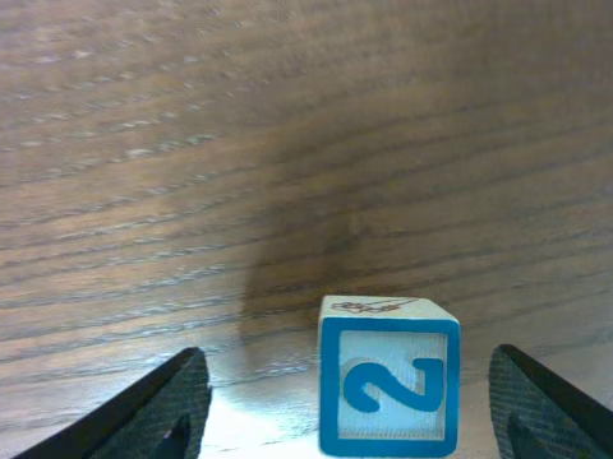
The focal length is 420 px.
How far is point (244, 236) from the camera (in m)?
0.12
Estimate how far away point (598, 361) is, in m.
0.12
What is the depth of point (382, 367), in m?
0.09
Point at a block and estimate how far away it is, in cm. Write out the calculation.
Position in the image: (388, 337)
Edges: (321, 376), (459, 376)
Span in pixels = 459 - 321 = 138 px
Physical span ≈ 2.9 cm
Distance = focal length × physical span / span in pixels = 420 × 2.9 / 138 = 8.8 cm
